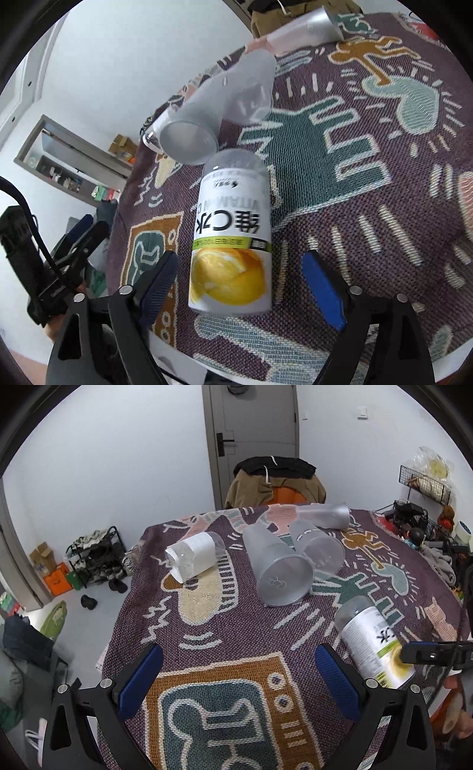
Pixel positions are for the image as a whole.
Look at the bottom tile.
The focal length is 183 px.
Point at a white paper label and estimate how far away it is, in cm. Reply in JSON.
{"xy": [194, 555], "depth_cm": 29.1}
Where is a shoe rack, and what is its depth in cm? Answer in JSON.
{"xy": [95, 557], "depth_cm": 135.5}
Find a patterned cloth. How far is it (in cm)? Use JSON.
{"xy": [225, 652], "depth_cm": 21.7}
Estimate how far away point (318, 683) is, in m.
0.177
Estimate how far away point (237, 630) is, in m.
0.241
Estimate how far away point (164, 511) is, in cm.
148.4
